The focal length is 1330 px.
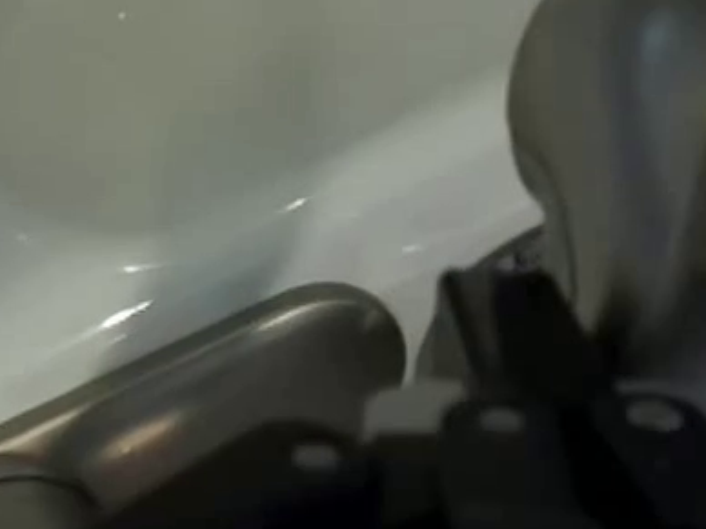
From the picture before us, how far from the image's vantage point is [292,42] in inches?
17.63

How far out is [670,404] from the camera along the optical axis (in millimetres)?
132

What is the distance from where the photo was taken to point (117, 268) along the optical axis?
37.4 centimetres

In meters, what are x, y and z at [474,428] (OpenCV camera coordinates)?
(0.011, 0.015, 0.128)

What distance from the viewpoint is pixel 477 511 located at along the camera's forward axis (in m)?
0.107

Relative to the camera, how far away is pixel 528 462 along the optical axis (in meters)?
0.122

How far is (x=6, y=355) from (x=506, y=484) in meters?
0.279

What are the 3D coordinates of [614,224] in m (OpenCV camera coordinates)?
(0.031, -0.005, 0.161)

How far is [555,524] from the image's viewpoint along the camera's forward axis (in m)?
0.105

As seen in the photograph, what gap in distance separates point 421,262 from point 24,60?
17.2 cm

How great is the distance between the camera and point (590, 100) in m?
0.163

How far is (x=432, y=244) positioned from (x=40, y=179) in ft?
0.392

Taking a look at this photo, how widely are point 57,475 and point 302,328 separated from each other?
0.083 m

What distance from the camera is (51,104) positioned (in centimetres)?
45.0

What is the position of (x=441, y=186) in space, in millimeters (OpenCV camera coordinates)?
(26, -24, 401)

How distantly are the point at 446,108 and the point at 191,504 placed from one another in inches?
11.73

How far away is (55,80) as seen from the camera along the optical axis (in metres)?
0.463
